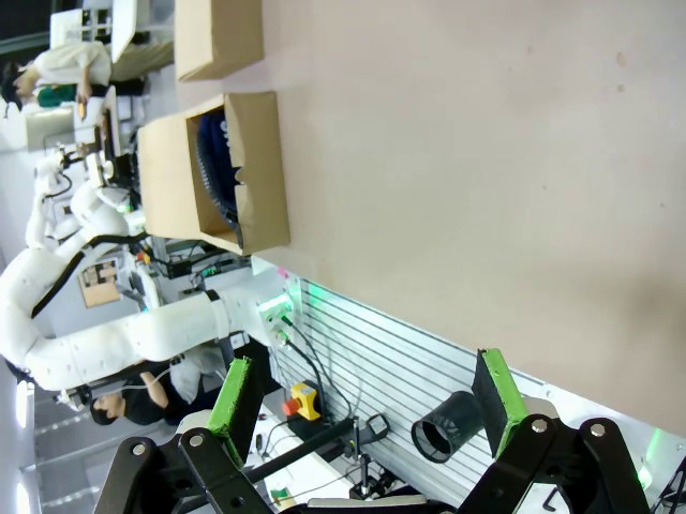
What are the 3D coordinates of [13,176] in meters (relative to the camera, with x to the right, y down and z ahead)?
(-4.294, -1.151, 3.655)

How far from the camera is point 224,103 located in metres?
0.523

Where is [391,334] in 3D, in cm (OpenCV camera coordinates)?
(8.9, 13.0, 71.3)

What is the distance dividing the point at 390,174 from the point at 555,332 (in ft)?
0.788

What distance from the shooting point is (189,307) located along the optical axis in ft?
2.687

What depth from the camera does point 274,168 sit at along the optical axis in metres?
0.595

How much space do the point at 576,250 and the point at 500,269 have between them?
0.080 m

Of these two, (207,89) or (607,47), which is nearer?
(607,47)

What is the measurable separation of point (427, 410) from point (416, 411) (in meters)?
0.031

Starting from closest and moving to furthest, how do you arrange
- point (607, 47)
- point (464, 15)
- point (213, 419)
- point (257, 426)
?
point (213, 419) → point (607, 47) → point (464, 15) → point (257, 426)

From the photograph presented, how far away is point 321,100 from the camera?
47.7 cm

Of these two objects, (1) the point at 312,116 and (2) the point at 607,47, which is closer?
(2) the point at 607,47

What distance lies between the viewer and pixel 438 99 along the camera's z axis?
13.60 inches

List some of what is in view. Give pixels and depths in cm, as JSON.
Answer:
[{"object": "box", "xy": [262, 160], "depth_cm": 58.1}]

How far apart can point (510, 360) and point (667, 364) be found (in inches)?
6.29

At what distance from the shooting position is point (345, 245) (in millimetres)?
516

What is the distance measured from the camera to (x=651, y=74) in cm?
19.1

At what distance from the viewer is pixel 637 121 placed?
0.213m
